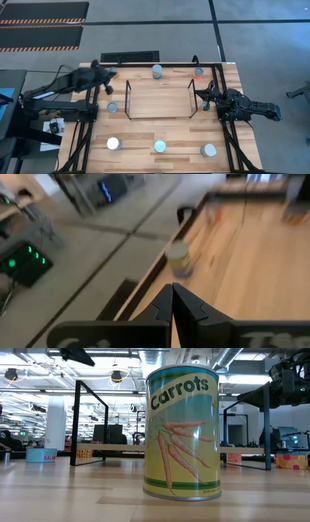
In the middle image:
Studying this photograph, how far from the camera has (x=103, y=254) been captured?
2.21 meters

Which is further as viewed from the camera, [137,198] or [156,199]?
[137,198]

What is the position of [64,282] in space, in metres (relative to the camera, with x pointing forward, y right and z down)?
(2.053, -1.212, 0.265)

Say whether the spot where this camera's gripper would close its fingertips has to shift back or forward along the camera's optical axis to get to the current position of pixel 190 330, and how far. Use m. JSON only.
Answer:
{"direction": "back", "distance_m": 0.042}

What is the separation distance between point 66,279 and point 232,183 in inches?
84.21

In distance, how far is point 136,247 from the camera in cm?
209.6

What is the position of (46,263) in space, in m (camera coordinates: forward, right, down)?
(2.345, -1.658, 0.025)

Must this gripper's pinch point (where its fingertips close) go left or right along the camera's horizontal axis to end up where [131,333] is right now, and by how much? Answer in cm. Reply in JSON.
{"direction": "left", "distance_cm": 1.6}

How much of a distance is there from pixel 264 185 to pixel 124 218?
237.0 centimetres

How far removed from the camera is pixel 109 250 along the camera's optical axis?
223.2 cm

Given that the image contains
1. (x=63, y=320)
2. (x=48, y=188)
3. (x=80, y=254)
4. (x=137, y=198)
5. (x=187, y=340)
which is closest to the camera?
(x=187, y=340)

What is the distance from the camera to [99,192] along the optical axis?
3.44 m

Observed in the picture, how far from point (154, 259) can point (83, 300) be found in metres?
0.92

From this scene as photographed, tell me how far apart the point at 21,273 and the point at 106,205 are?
2.07 meters

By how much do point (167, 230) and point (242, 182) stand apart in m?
1.40

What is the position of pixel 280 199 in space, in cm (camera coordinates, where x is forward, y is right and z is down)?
(59.7, 47.6, -24.2)

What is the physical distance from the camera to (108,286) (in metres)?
1.75

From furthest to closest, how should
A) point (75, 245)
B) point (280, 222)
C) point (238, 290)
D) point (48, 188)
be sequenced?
1. point (48, 188)
2. point (75, 245)
3. point (280, 222)
4. point (238, 290)

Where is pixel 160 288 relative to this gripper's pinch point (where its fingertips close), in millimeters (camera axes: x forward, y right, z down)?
(381, 2, 63)

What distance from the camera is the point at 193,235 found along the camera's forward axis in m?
0.61

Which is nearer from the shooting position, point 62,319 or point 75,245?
point 62,319

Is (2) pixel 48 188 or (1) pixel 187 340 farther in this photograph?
(2) pixel 48 188

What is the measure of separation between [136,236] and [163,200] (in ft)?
3.19

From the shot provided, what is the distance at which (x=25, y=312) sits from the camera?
189.6 centimetres

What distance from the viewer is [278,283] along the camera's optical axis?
39.5 centimetres

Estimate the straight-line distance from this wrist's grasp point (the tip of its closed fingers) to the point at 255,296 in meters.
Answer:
0.37

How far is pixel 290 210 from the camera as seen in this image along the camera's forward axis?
0.51 metres
